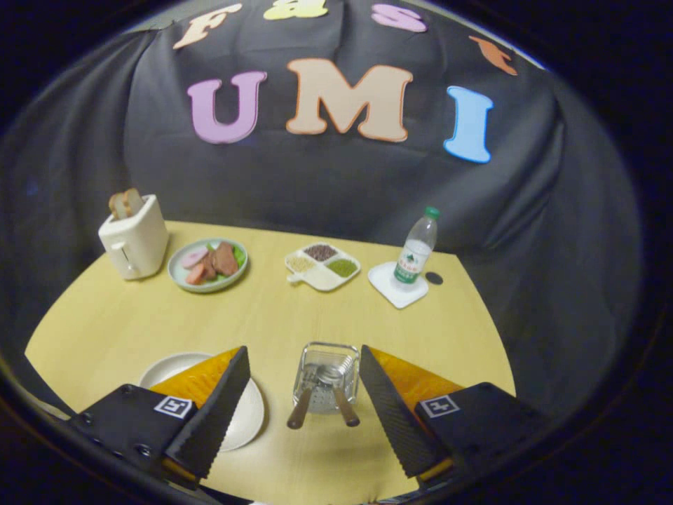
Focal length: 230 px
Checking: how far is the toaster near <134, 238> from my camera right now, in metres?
about 0.37 metres

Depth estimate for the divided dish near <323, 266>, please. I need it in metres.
about 0.54 metres

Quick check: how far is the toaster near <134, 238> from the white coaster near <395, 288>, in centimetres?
about 61 centimetres

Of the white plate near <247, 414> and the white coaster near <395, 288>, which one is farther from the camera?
the white coaster

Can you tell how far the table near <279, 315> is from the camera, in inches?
about 16 inches

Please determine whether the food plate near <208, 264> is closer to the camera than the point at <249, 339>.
no

